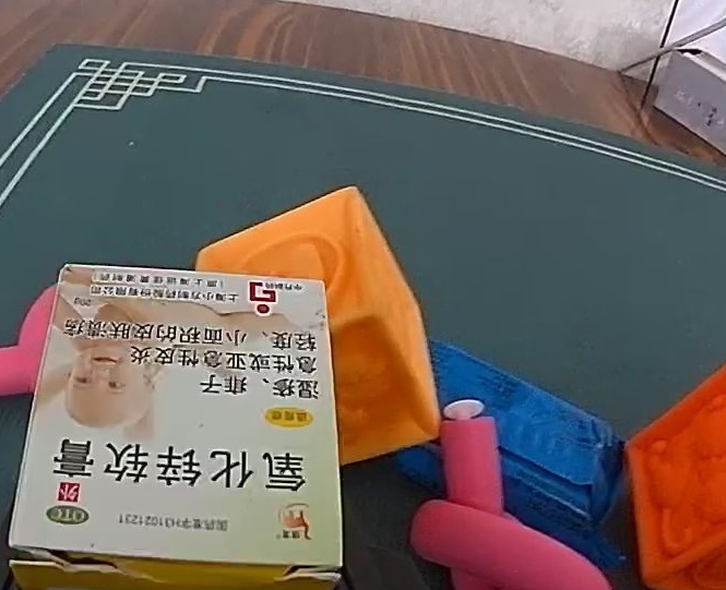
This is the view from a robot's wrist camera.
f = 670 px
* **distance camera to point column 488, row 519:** 6.1 inches
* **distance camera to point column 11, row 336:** 8.3 inches
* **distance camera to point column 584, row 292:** 12.1 inches
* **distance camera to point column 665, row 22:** 23.5 inches
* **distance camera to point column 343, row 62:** 18.6 inches
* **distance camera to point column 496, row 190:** 14.3 inches
